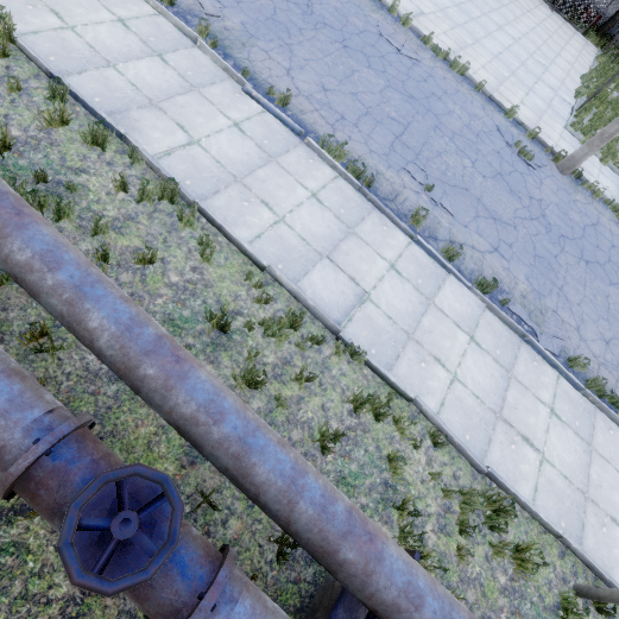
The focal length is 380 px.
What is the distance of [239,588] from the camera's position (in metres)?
3.01

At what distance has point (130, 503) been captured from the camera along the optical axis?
8.24ft

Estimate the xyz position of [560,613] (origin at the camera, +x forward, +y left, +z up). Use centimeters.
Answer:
(533, -345, -416)

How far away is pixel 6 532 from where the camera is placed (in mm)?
3557

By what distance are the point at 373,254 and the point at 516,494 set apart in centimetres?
442

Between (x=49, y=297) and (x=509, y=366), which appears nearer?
(x=49, y=297)

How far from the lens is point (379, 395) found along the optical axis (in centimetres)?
535

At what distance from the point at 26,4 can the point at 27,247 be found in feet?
19.6

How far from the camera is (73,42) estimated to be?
6400 mm

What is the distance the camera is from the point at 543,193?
1115 centimetres

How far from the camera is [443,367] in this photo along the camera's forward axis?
6471 mm

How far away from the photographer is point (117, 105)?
20.3ft

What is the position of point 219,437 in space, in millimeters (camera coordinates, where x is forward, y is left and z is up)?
(3400, 783, -1112)

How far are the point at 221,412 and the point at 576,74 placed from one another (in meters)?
25.8

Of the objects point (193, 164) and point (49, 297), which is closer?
point (49, 297)

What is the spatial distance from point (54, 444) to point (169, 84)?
6538 millimetres

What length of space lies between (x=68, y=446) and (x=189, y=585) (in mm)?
1344

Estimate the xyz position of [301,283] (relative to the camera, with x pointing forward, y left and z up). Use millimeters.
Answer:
(6046, 123, 430)

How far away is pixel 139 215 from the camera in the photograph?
5.46 m

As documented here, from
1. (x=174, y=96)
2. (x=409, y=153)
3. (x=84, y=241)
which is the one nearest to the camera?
(x=84, y=241)

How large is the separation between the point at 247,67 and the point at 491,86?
1038cm

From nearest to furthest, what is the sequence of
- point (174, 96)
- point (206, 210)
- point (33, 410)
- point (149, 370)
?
1. point (33, 410)
2. point (149, 370)
3. point (206, 210)
4. point (174, 96)

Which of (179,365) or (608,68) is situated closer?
(179,365)
